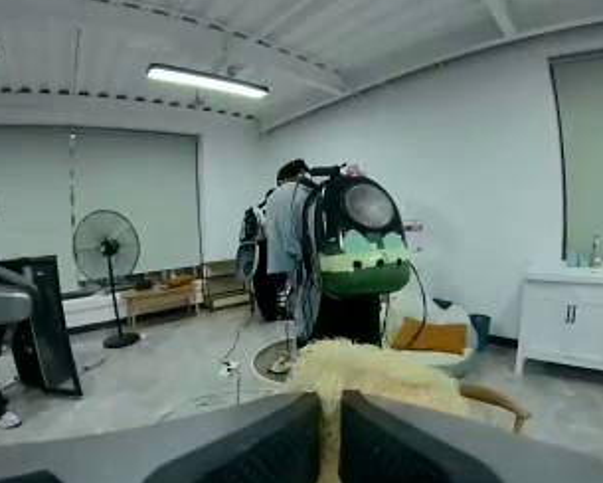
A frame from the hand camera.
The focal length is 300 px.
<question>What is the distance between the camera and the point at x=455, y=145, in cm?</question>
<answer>It's about 252.9 centimetres away.</answer>
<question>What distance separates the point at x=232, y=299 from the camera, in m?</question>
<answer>The point at x=232, y=299 sits about 4.347 metres away.</answer>
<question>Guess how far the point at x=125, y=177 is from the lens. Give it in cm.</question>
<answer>Its depth is about 385.5 centimetres.</answer>
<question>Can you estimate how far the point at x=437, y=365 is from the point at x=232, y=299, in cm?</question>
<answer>Roughly 318.8 centimetres in a straight line.</answer>
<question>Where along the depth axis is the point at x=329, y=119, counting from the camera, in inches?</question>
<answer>About 146.6 inches from the camera.</answer>
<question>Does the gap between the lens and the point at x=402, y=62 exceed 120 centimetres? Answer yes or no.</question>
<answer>Yes</answer>
